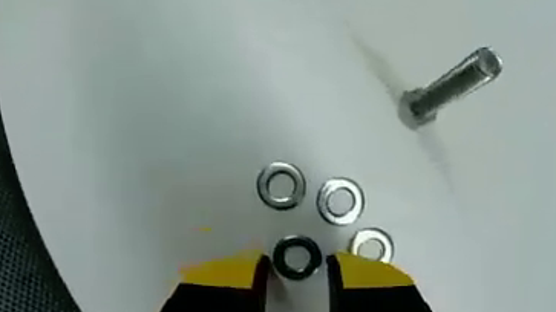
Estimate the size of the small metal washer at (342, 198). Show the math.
Physical size ≈ 1.9 cm
Edge pixels: (323, 217), (356, 185)
Apparent size = √((356 - 323)² + (217 - 185)²) = 46 px
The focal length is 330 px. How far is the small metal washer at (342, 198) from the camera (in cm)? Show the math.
Depth = focal length × physical size / apparent size = 330 × 1.9 / 46 = 13.6 cm
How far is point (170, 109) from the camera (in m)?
0.137
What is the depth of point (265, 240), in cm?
12.5
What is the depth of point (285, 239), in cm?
12.5
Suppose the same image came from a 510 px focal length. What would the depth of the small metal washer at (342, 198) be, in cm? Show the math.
Depth = focal length × physical size / apparent size = 510 × 1.9 / 46 = 21.1 cm
